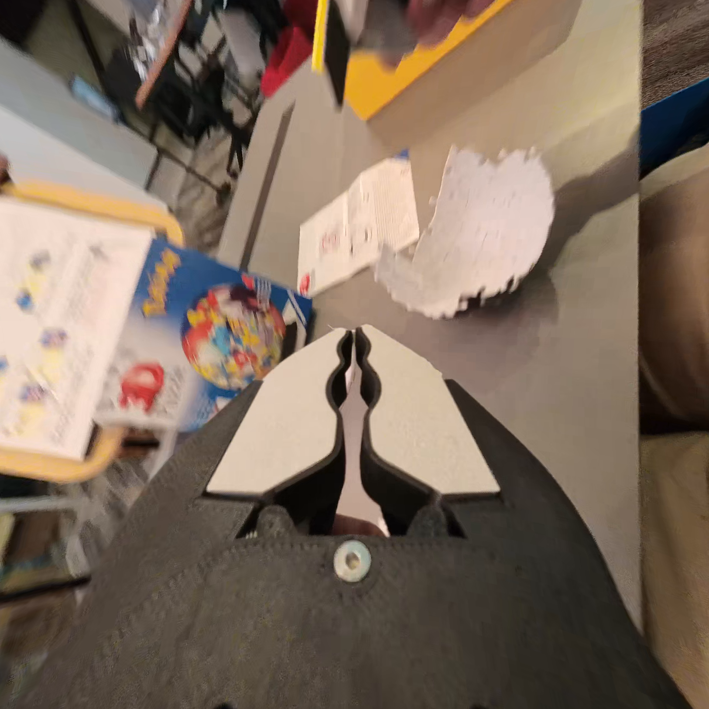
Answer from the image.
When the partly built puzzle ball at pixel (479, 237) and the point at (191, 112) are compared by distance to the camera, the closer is the partly built puzzle ball at pixel (479, 237).
